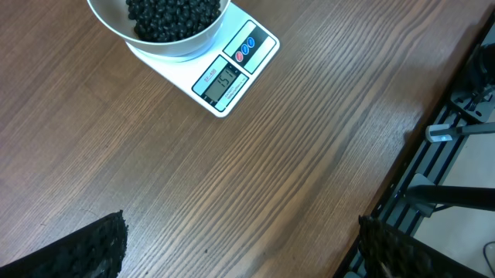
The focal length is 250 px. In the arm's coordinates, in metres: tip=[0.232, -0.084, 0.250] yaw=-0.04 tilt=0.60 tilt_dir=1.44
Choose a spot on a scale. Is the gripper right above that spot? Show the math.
Scale: at (215, 72)
Spot straight below the gripper: (235, 190)
Gap right in the image ≈ -0.033 m
Gap up in the image ≈ 0.165 m
Image right, in the arm's axes = (cos(yaw), sin(yaw)) = (cos(-0.04), sin(-0.04)) = (0.999, -0.040)
Image up, in the arm's axes = (-sin(yaw), cos(yaw)) = (0.040, 0.999)
Move = gap right * image right + gap up * image up = -0.033 * (0.999, -0.040) + 0.165 * (0.040, 0.999) = (-0.026, 0.166) m
Goal = tip + move = (0.232, -0.084) + (-0.026, 0.166) = (0.206, 0.082) m
Length of the move = sqrt((-0.026)^2 + 0.166^2) = 0.168 m
Lined up (within 0.02 m)? 0.168 >= 0.02, so no
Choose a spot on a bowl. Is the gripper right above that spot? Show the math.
Bowl: at (110, 11)
Spot straight below the gripper: (235, 190)
Gap right in the image ≈ -0.157 m
Gap up in the image ≈ 0.215 m
Image right, in the arm's axes = (cos(yaw), sin(yaw)) = (cos(-0.04), sin(-0.04)) = (0.999, -0.040)
Image up, in the arm's axes = (-sin(yaw), cos(yaw)) = (0.040, 0.999)
Move = gap right * image right + gap up * image up = -0.157 * (0.999, -0.040) + 0.215 * (0.040, 0.999) = (-0.148, 0.221) m
Goal = tip + move = (0.232, -0.084) + (-0.148, 0.221) = (0.084, 0.137) m
Length of the move = sqrt((-0.148)^2 + 0.221^2) = 0.266 m
Lined up (within 0.02 m)? 0.266 >= 0.02, so no
